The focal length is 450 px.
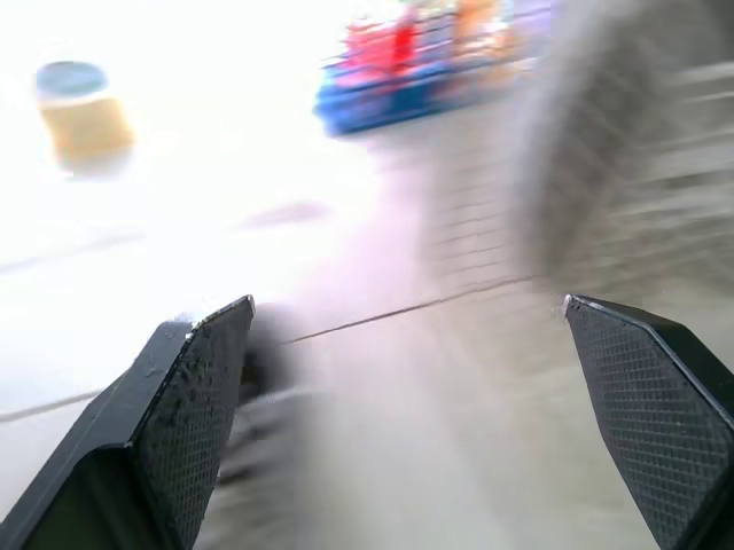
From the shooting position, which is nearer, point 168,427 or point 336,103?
point 168,427

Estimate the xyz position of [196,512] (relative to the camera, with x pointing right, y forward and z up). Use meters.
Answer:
(-0.028, 0.071, -0.038)

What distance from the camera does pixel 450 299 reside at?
29.3 cm

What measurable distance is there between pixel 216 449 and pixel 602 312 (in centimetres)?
7.8

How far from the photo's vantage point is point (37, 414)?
0.229m

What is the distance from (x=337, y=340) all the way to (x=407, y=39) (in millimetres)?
293

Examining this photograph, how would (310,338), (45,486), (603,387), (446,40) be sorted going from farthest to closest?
(446,40) → (310,338) → (603,387) → (45,486)

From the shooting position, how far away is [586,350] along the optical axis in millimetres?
96

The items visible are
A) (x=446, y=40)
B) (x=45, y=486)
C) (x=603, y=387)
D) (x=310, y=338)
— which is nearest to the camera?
(x=45, y=486)

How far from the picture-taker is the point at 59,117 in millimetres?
366

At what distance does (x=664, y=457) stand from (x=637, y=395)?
0.036ft

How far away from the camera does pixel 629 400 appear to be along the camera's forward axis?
7.9cm

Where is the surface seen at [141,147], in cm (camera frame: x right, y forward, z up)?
(-20.2, 39.7, 11.1)

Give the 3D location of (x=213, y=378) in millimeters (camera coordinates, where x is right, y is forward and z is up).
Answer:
(-27, 79, -19)

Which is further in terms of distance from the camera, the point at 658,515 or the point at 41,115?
the point at 41,115

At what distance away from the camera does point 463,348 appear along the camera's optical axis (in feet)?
0.881

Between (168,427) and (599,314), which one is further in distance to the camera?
(599,314)

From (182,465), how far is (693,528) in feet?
0.241

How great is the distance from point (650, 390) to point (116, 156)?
0.427 m

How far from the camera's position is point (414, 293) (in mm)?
297

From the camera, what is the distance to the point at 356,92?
415mm

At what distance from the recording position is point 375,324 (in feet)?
0.917

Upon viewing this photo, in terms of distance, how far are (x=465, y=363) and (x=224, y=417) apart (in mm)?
198
